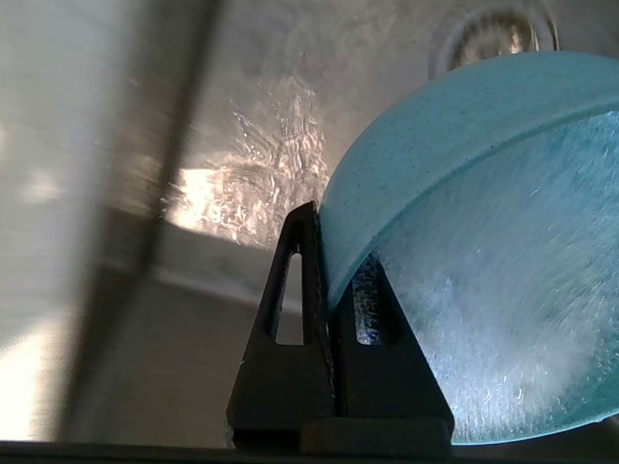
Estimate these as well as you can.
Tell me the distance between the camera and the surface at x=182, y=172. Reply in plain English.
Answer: 34.8 cm or so.
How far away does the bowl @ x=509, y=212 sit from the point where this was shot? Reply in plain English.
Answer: About 14.3 cm from the camera.
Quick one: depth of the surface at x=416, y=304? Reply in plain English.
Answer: 15.2 cm or so.
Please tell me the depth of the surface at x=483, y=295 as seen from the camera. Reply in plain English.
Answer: It's about 15.3 cm away.
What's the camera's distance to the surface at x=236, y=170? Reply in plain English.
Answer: About 36.0 cm.
